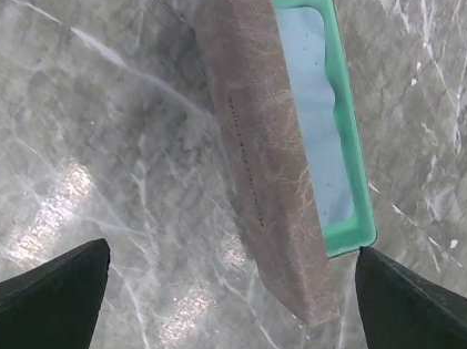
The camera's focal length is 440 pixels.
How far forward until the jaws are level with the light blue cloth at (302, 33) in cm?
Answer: 15.4 centimeters
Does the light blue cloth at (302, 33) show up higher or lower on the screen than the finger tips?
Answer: higher
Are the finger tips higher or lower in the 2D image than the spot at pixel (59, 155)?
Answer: lower
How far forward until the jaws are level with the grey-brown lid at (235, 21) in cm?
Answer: 7.9 centimeters
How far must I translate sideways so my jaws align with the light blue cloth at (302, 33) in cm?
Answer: right 3.5 centimeters
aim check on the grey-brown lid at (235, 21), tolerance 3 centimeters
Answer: no
